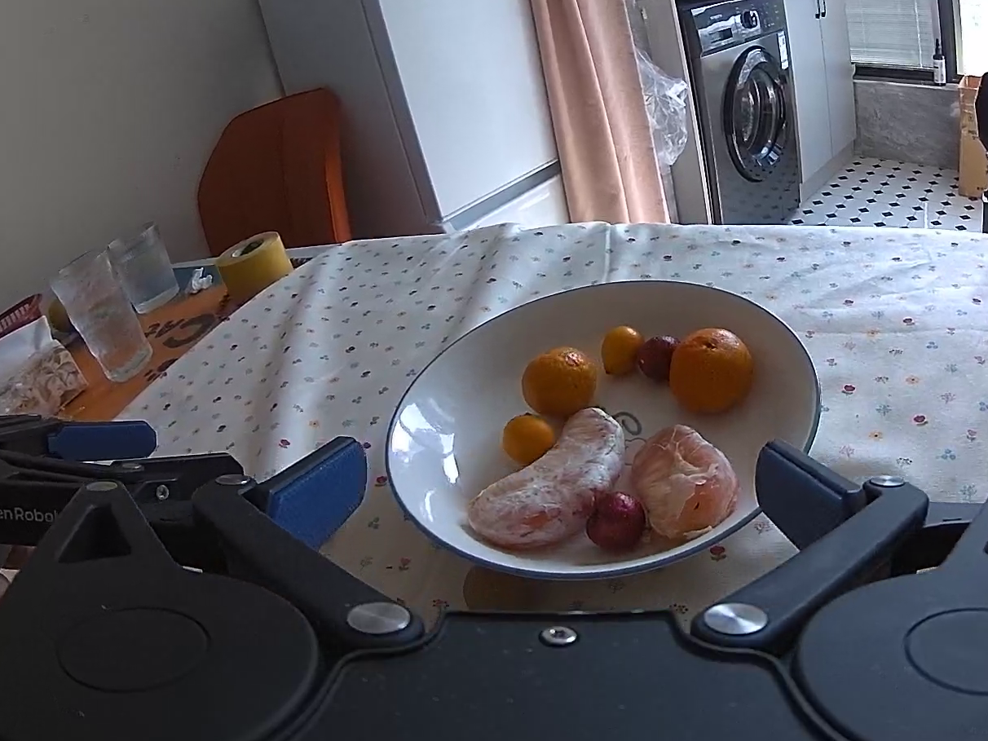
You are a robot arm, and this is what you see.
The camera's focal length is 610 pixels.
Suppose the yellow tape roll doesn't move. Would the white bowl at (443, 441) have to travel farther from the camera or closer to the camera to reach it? farther
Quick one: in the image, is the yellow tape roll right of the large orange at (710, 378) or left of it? left
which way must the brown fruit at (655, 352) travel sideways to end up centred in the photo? left
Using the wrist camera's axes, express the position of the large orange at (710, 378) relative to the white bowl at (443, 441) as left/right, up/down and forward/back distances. 0.133 metres to the right / 0.035 metres up / 0.017 metres back
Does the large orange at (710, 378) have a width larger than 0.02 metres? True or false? true
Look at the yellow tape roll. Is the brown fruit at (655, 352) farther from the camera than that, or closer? closer
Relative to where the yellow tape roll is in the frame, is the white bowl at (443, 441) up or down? down
